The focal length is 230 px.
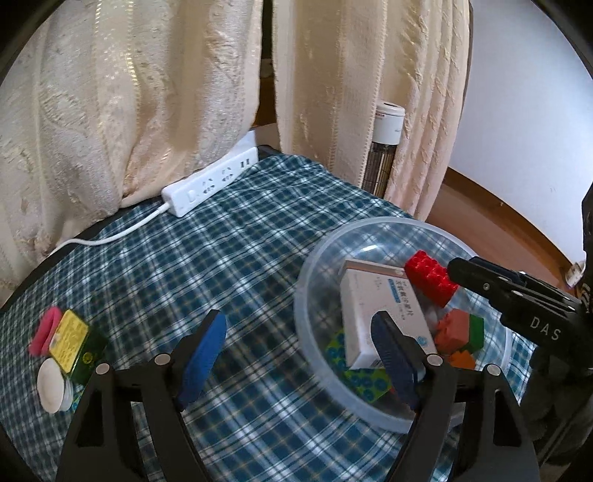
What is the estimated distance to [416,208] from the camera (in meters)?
1.29

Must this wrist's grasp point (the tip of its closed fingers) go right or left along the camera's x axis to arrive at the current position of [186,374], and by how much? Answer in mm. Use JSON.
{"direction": "left", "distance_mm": 39}

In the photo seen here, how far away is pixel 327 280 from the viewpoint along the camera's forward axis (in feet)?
0.73

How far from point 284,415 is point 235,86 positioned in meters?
0.36

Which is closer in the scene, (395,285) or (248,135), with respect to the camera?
(395,285)

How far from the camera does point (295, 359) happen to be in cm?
17.0

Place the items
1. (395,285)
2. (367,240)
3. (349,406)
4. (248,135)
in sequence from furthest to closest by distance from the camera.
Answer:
(248,135) > (367,240) > (395,285) > (349,406)

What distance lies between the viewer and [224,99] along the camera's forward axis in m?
0.23

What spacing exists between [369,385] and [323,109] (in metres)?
0.48

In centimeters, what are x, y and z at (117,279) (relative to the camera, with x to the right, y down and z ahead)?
(-22.4, 3.6, 21.8)

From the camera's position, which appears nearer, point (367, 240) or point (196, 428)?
point (196, 428)

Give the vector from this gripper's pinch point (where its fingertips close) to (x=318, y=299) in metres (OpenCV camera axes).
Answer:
(0.020, 0.010, 0.078)

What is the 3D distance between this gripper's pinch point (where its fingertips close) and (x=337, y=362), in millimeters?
63

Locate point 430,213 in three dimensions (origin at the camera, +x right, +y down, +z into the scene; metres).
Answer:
(1.035, -0.291, 1.546)

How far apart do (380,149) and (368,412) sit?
559 millimetres

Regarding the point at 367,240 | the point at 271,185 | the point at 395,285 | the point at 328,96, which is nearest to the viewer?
the point at 395,285

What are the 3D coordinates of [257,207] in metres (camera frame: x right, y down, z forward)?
(-0.056, -0.060, 0.310)

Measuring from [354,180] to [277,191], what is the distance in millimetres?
256

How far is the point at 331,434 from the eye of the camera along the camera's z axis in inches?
4.99

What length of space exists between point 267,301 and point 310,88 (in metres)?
0.44

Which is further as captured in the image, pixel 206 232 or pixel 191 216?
pixel 191 216

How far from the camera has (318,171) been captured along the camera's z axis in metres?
0.39

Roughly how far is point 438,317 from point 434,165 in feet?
3.97

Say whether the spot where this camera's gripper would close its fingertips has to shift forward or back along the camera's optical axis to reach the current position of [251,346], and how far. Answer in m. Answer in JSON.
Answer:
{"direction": "forward", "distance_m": 0.046}

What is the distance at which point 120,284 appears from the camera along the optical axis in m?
0.21

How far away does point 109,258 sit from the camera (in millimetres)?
241

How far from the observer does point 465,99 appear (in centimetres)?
137.1
